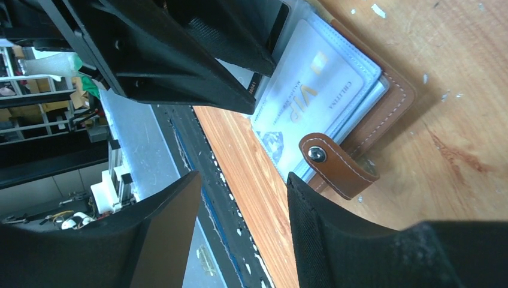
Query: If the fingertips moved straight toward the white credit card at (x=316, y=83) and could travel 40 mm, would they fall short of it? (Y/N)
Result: Y
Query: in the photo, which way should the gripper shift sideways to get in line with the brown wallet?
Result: Right
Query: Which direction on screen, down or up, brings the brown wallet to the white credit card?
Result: Up
